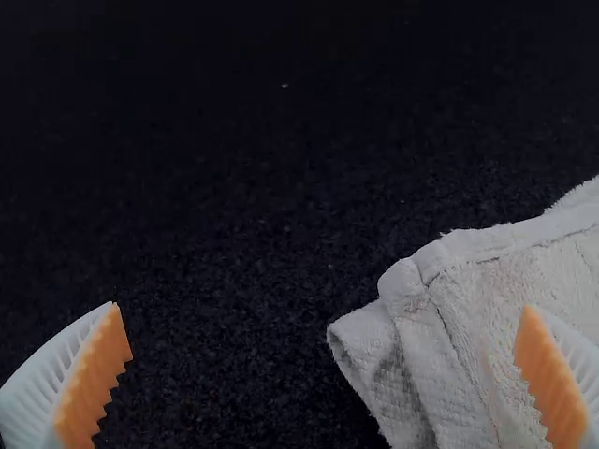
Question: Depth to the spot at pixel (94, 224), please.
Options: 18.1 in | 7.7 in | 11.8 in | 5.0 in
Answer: 7.7 in

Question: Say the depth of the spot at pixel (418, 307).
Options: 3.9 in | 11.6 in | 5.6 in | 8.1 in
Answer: 5.6 in

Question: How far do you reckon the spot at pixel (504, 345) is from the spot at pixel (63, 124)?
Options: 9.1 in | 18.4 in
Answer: 9.1 in

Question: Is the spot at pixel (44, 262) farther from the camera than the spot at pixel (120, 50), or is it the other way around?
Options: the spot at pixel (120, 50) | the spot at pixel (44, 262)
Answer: the spot at pixel (120, 50)

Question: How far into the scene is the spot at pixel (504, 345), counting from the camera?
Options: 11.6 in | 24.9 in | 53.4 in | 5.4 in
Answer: 5.4 in

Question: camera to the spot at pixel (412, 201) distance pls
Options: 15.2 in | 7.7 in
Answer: 7.7 in

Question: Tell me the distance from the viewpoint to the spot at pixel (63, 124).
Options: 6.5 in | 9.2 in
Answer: 9.2 in

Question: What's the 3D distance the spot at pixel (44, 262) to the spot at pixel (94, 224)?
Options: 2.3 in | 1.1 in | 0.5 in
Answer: 1.1 in

